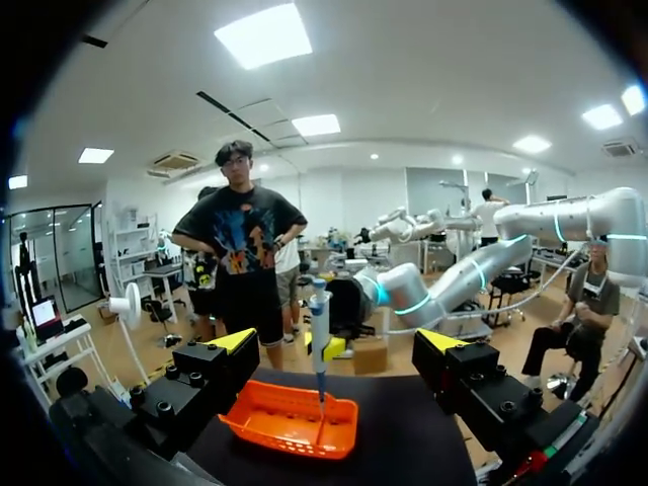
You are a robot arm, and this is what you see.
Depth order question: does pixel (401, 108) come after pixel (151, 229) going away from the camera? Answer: Nope
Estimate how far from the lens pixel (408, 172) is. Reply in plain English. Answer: 15.7 feet, roughly.
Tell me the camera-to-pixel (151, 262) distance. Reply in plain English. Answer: Maybe 10.9 feet.
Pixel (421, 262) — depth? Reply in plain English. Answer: Somewhere near 15.4 feet.
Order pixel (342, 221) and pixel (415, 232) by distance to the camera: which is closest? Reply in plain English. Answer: Going with pixel (415, 232).
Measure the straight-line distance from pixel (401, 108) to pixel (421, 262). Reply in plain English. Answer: About 11.3 feet apart.
